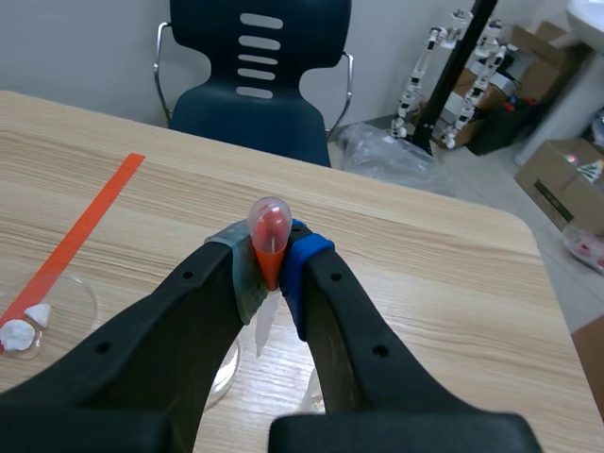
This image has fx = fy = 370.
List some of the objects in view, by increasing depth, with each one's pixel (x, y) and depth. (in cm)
- white cotton ball: [15, 335], 28.6 cm
- white cotton ball: [40, 313], 30.1 cm
- clear plastic container: [225, 377], 30.7 cm
- clear plastic container: [73, 302], 32.4 cm
- orange tape strip: [36, 290], 32.5 cm
- dark blue chair: [260, 52], 100.1 cm
- clear plastic bag: [370, 151], 159.7 cm
- cardboard box: [550, 69], 168.3 cm
- cardboard box: [550, 176], 169.4 cm
- cardboard box: [493, 96], 170.8 cm
- cardboard box: [508, 86], 171.5 cm
- cardboard box: [464, 136], 183.1 cm

